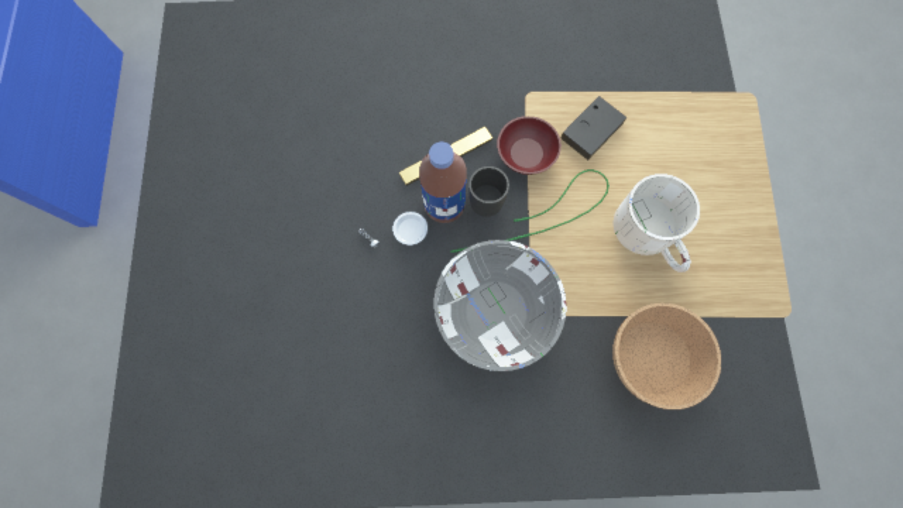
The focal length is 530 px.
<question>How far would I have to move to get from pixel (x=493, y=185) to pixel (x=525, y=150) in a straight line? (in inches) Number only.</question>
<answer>3.2</answer>
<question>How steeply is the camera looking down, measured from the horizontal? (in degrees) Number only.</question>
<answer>74</answer>
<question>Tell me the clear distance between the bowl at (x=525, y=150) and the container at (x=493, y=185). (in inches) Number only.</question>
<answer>1.0</answer>
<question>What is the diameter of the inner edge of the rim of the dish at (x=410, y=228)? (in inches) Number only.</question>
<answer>1.7</answer>
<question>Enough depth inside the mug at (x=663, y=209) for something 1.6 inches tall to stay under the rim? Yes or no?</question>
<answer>yes</answer>
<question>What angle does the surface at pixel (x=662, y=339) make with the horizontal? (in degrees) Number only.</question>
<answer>0</answer>
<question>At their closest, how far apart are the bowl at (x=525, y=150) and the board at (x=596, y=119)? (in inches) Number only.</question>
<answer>0.6</answer>
